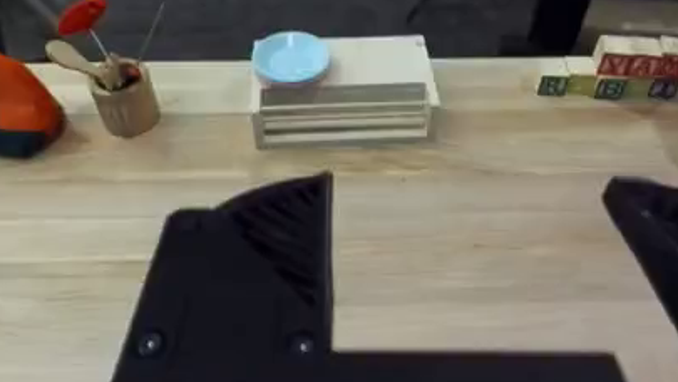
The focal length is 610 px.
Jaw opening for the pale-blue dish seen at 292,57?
0.079 m wide.
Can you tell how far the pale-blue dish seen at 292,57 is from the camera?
About 0.624 m from the camera.
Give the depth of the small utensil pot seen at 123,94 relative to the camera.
Roughly 0.602 m.
